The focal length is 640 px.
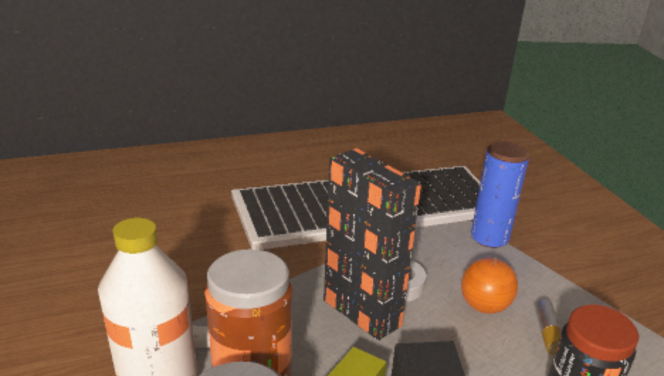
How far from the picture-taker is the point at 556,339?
0.646m

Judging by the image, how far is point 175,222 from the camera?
852 millimetres

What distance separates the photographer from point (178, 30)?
971 mm

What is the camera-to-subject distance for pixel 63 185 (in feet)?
3.009

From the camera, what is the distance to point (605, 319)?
22.15 inches

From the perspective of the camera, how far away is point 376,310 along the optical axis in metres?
0.653

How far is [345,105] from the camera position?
1123mm

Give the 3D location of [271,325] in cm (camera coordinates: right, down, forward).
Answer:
(-4.8, 11.2, 52.5)

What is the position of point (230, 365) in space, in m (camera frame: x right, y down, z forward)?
(-0.075, 0.133, 0.488)

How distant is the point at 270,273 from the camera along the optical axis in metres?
0.530

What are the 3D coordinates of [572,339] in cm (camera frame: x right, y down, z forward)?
(21.8, 13.8, 55.2)

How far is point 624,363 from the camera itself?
538mm
